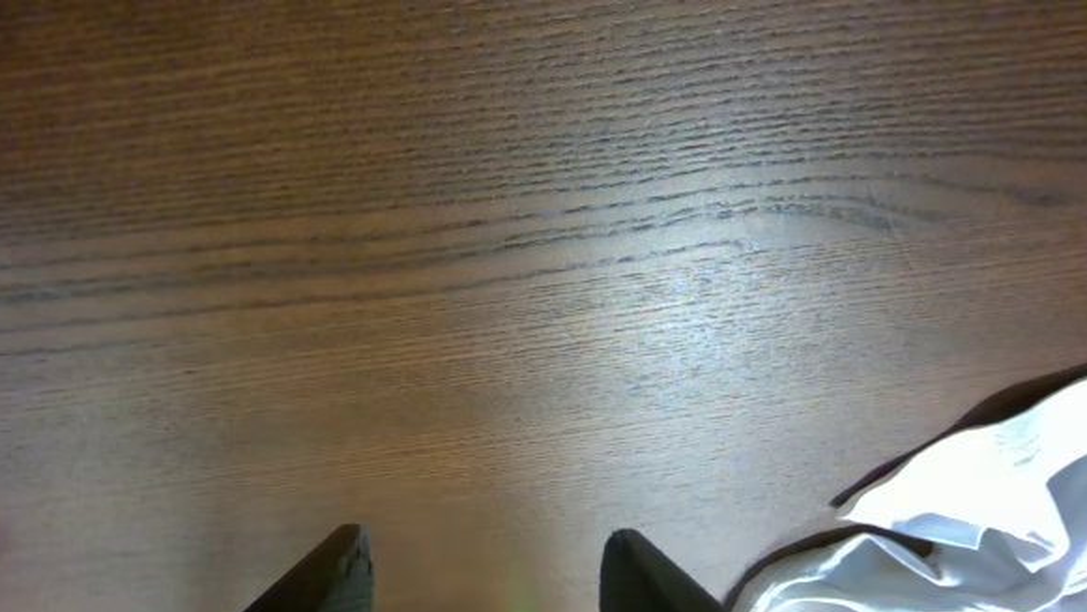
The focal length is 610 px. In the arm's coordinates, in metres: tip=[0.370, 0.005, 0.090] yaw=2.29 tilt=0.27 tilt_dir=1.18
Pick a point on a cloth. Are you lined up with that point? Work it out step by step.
Cloth: pixel (973, 607)
Where the gripper would land: (443, 240)
Gap right in the image ≈ 0.246 m
Gap up in the image ≈ -0.198 m
Image right, in the arm's axes = (cos(yaw), sin(yaw)) = (cos(2.29), sin(2.29)) = (-0.659, 0.752)
Image up, in the arm's axes = (-sin(yaw), cos(yaw)) = (-0.752, -0.659)
Move = gap right * image right + gap up * image up = 0.246 * (-0.659, 0.752) + (-0.198) * (-0.752, -0.659) = (-0.013, 0.315) m
Goal = tip + move = (0.370, 0.005) + (-0.013, 0.315) = (0.357, 0.320) m
Length of the move = sqrt((-0.013)^2 + 0.315^2) = 0.315 m
Lined up (within 0.02 m)? 0.315 >= 0.02, so no
